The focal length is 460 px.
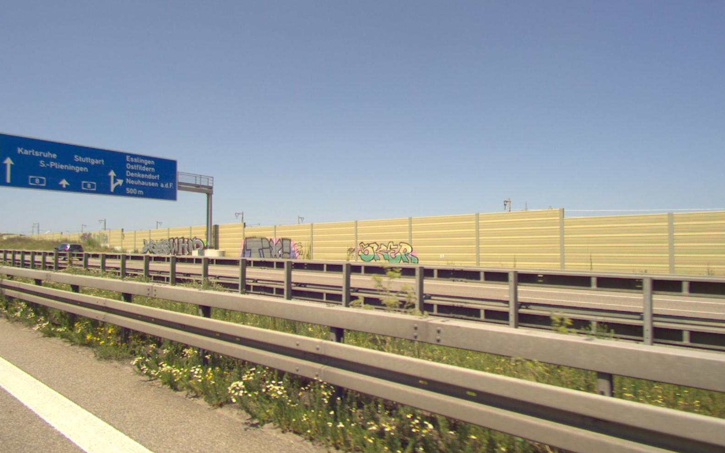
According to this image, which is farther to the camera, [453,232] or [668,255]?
[453,232]

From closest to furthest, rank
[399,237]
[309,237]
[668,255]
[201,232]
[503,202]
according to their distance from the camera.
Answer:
[668,255] → [399,237] → [309,237] → [503,202] → [201,232]

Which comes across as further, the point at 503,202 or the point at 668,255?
the point at 503,202

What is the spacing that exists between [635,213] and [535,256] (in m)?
5.42

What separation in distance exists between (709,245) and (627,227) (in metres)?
3.40

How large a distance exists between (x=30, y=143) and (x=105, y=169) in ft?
18.8

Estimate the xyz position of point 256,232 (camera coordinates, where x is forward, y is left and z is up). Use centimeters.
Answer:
(4378, 1019, -52)

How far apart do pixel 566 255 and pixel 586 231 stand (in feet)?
5.59

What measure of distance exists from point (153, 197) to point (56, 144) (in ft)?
29.0

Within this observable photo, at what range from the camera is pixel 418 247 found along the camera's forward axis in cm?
3191

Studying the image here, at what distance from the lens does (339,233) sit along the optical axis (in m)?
36.7

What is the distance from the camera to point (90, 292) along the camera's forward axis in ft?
32.4

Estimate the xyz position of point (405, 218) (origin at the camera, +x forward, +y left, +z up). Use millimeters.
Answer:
(32584, -2964, 528)

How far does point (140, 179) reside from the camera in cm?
4135

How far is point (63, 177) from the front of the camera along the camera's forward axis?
36363 millimetres

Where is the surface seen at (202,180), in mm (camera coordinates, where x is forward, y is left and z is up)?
(46609, 16519, 4580)

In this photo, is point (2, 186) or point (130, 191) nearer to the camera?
point (2, 186)

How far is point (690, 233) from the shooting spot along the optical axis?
22.5 meters

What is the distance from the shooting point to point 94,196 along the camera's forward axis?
126ft

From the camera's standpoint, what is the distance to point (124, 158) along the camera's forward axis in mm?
40349

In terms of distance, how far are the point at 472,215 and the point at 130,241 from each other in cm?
5096

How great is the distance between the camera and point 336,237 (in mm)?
36854

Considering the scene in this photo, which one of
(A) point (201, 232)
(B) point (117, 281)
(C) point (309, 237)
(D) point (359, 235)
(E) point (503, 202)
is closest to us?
(B) point (117, 281)
